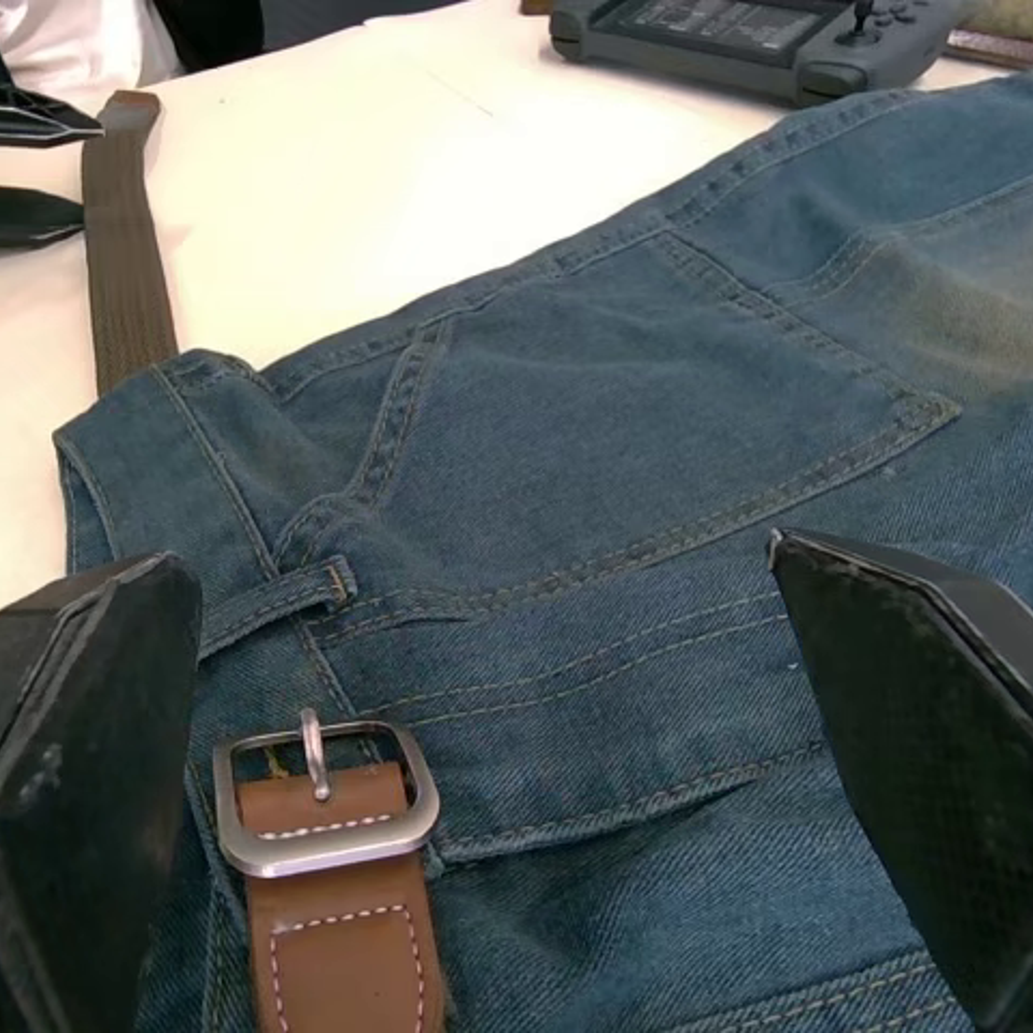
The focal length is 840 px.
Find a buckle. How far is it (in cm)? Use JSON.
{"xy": [267, 855], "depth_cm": 13.4}
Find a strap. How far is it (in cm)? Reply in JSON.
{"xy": [130, 306], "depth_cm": 33.8}
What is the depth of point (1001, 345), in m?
0.270
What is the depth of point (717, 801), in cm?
17.0
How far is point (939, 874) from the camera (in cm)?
7.1
